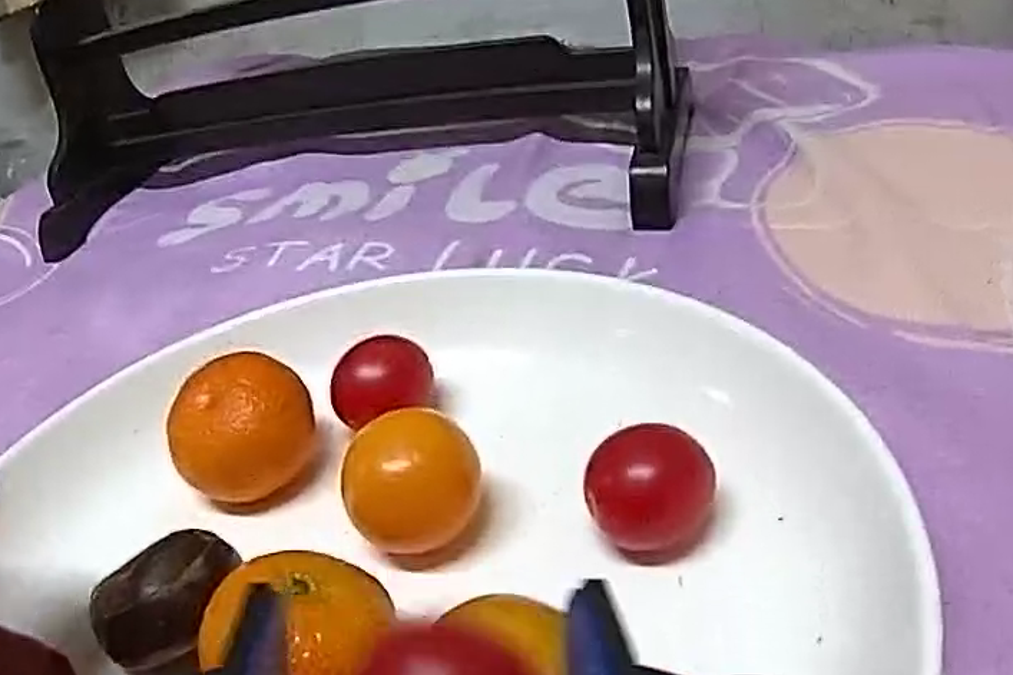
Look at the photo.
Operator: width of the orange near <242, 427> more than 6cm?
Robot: No.
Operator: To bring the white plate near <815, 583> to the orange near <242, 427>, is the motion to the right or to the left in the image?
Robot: left
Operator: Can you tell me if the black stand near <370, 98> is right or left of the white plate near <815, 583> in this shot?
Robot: left
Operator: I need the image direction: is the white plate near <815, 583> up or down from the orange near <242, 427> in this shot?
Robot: down
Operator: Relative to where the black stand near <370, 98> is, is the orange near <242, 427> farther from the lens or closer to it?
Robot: closer
